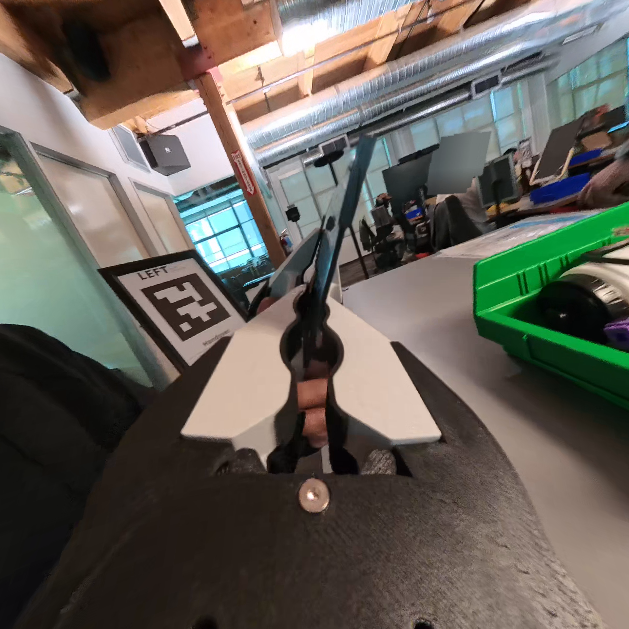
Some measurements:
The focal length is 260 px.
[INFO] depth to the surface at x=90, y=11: 2.22 meters
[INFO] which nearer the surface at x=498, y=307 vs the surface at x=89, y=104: the surface at x=498, y=307
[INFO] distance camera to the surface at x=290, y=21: 2.05 meters
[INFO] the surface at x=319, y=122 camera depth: 4.44 meters
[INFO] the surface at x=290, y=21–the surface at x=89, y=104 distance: 2.11 meters
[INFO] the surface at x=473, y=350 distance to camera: 0.31 meters
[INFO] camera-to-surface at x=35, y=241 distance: 1.85 meters
